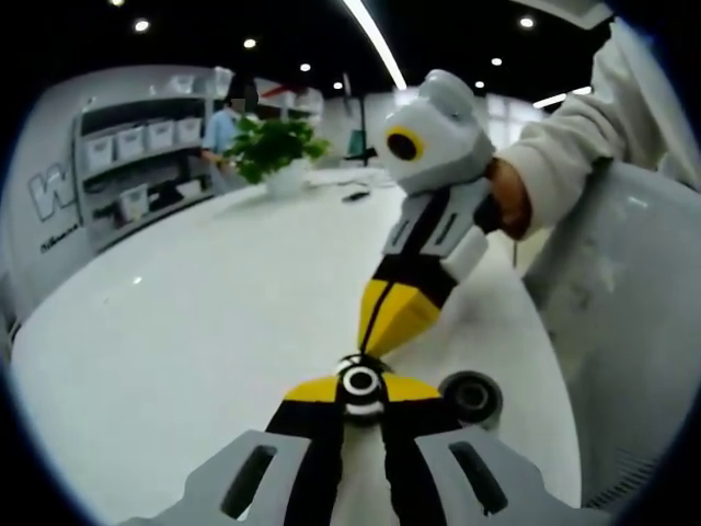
> Estimate the real-world distance between the point at 272,112 and the point at 240,260. I need it in centimetres. Digits only.
367.0
> Could you estimate how far the point at 272,112 is from the camera? I need it in centimetres. Digits only.
285.1
> Is it the case that the point at 486,385 lies farther from the camera than the point at 191,322? Yes or no?
No
> Of the point at 388,251 and the point at 240,260, which sits deeper in the scene?
point at 240,260
> Give the range difference of the point at 185,254 relative to the point at 275,357. I need it in centimetres. Digits only.
19.9
